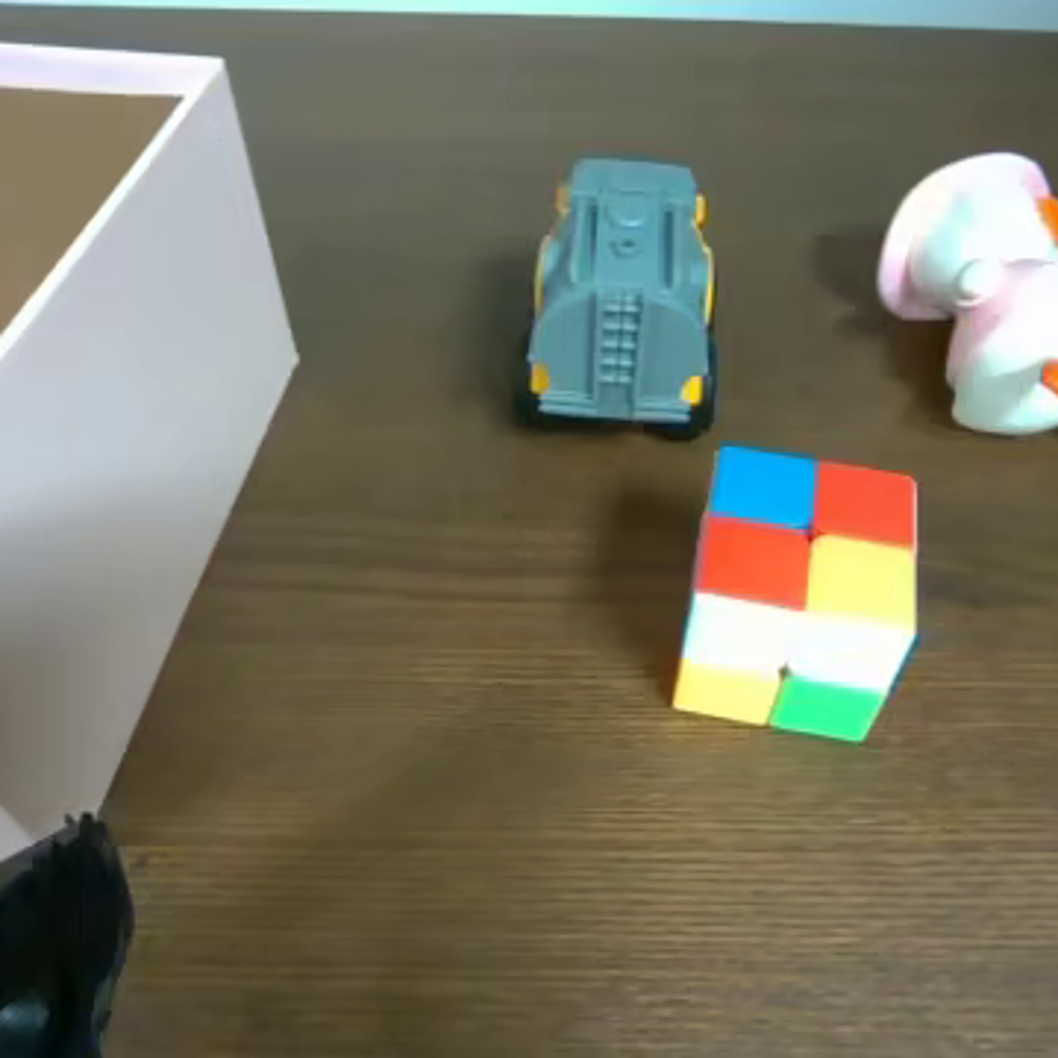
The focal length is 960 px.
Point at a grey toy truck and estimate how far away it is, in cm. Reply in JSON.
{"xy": [618, 365], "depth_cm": 27.5}
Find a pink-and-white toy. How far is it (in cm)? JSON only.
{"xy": [971, 265], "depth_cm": 31.9}
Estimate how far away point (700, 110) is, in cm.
47.3
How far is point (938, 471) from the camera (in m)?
0.31
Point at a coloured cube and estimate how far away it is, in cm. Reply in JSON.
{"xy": [803, 615], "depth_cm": 20.8}
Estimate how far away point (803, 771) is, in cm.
23.4
